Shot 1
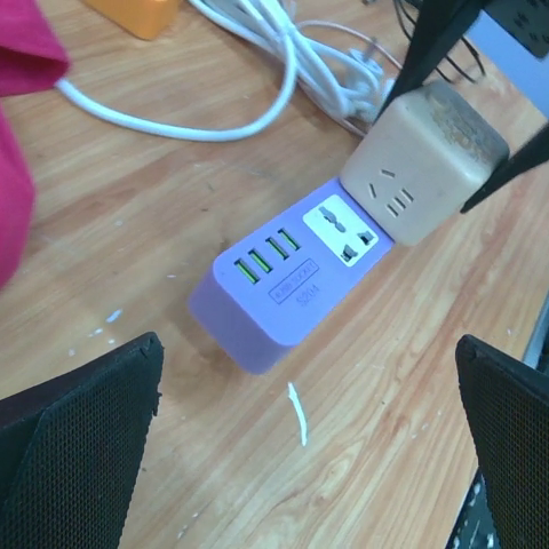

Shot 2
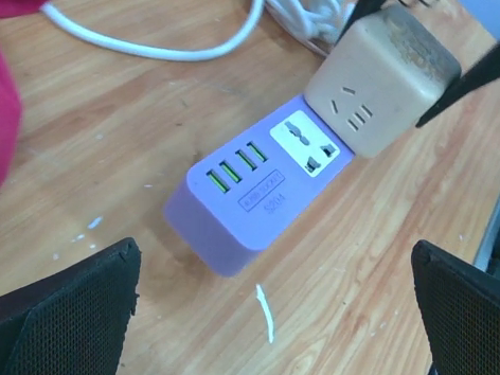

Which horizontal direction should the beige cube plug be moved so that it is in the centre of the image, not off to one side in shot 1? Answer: Left
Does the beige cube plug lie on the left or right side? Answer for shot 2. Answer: Right
